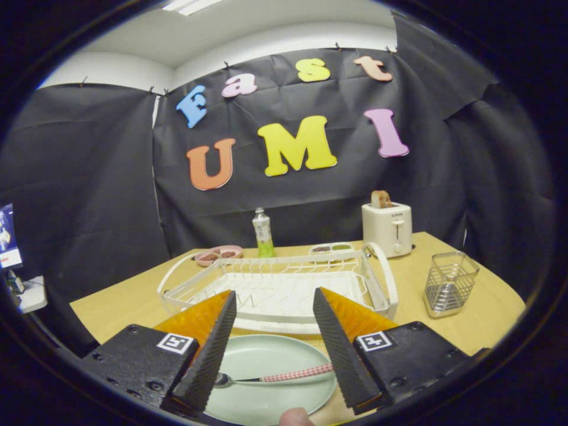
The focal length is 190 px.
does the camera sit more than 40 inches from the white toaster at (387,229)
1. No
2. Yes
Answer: 1
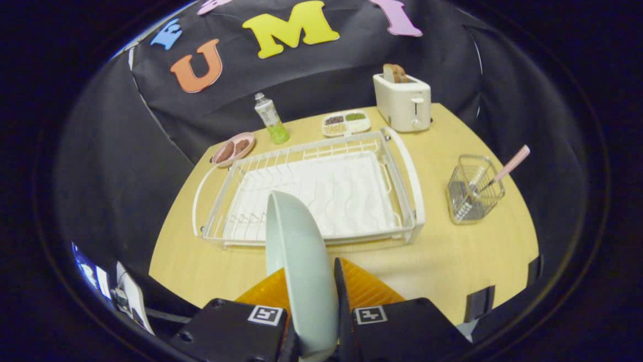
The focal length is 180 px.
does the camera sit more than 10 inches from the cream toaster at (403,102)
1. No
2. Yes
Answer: 2
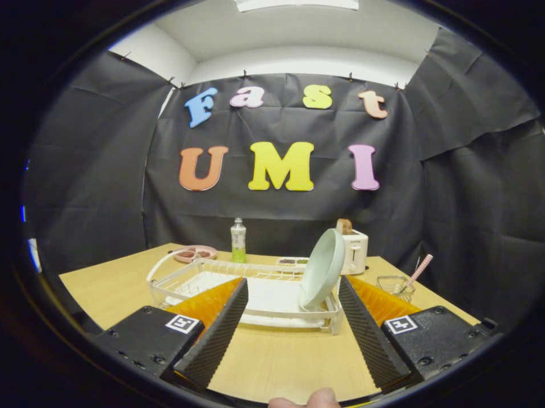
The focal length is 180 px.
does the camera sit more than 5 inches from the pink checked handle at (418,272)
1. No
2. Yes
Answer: 2
